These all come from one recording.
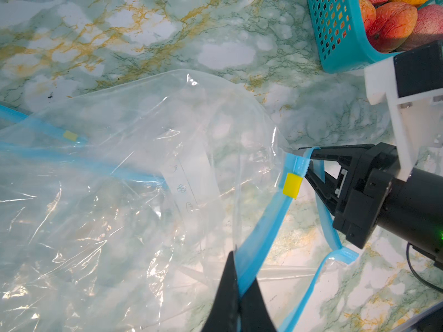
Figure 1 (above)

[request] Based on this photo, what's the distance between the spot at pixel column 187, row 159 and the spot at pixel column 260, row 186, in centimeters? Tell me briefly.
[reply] roughly 11.0 cm
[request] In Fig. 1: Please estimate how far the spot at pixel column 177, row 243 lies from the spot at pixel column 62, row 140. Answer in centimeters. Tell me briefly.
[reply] Somewhere around 18.7 cm.
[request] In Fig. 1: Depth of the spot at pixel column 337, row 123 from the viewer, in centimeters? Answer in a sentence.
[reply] It's 28.5 cm away.
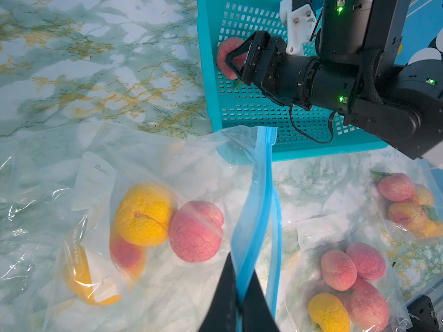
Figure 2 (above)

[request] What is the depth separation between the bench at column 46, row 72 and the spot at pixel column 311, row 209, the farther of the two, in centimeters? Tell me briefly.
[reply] Approximately 9.1 cm.
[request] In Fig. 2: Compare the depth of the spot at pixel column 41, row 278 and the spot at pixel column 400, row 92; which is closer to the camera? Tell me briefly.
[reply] Looks like the spot at pixel column 400, row 92.
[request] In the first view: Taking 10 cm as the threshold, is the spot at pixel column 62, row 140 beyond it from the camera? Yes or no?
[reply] Yes.
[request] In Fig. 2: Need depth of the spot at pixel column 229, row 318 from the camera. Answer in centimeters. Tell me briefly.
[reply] Somewhere near 6.1 cm.
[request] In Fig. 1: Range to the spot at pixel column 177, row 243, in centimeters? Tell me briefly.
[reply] Approximately 25.7 cm.
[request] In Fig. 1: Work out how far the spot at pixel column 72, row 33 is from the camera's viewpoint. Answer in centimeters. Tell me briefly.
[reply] 24.5 cm from the camera.
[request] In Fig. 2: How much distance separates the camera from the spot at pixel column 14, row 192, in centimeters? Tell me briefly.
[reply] Close to 26.5 cm.
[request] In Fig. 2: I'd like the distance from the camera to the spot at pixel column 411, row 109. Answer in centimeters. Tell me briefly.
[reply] About 14.7 cm.
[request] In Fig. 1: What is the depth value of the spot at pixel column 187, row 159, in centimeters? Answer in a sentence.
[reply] The depth is 25.9 cm.
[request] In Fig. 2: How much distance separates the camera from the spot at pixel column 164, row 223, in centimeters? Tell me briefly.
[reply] Depth: 23.1 cm.
